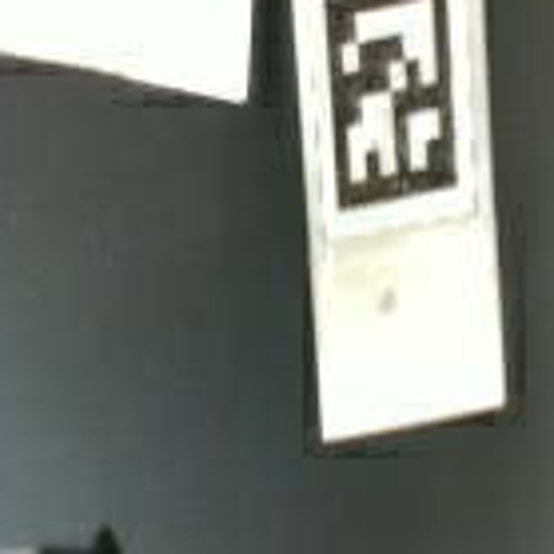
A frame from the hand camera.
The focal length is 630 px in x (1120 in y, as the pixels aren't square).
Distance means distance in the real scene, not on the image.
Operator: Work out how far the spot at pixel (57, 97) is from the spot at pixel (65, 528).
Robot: 2.0 inches
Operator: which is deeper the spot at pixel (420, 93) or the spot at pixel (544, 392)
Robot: The spot at pixel (544, 392)
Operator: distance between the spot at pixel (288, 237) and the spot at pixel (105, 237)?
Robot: 1.5 inches
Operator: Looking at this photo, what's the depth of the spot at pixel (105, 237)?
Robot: 5.4 inches
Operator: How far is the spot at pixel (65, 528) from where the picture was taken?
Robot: 5.6 inches
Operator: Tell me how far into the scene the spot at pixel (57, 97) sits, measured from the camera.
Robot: 5.3 inches
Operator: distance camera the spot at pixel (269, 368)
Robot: 5.3 inches
